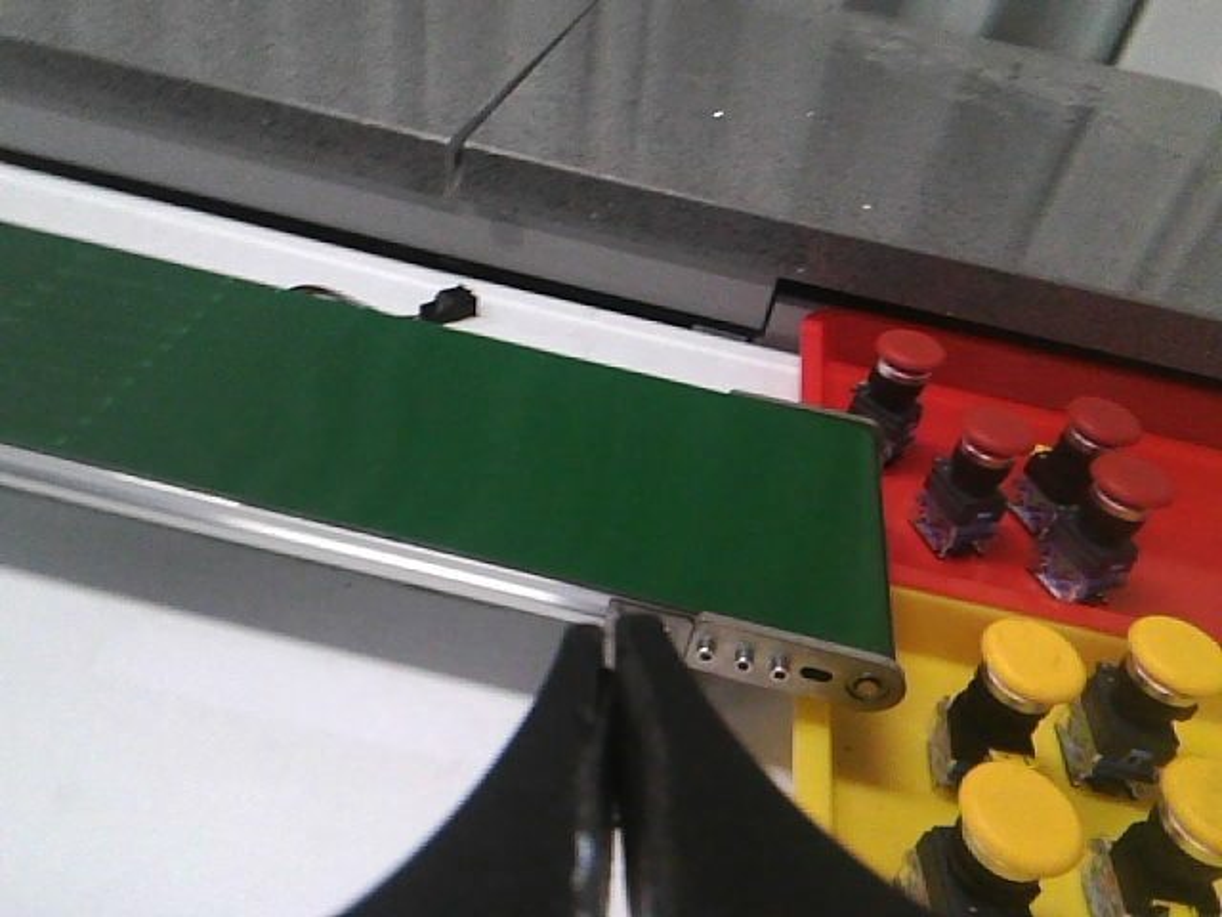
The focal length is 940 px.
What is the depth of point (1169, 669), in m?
0.358
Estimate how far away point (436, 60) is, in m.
0.706
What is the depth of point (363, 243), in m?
0.676
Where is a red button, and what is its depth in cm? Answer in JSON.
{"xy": [1110, 425], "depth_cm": 48.3}
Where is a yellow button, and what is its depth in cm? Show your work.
Location: (1020, 822)
Edge pixels: (1013, 763), (1028, 880)
Size in the image = √((1028 - 1013)² + (880 - 763)²) = 118 px
Physical size ≈ 3.6 cm
Distance from the camera = focal length × physical size / size in the image = 940 × 3.6 / 118 = 28.7 cm
